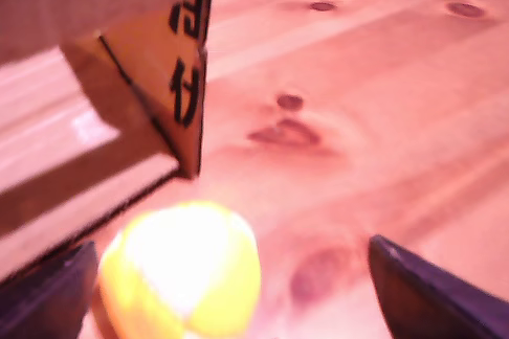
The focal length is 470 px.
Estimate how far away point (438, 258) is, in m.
0.21
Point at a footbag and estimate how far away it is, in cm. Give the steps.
Location: (181, 286)
Endpoints: (105, 311), (258, 265)
Size in pixels = sqrt((258 - 105)^2 + (311 - 265)^2) = 160 px
Actual size: about 5.4 cm
Distance = focal length * actual size / size in pixels = 470 * 5.4 / 160 = 15.9 cm
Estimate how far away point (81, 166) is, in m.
0.21
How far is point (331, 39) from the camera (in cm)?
31.1
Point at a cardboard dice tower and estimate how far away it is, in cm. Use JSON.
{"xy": [32, 50], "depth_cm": 12.6}
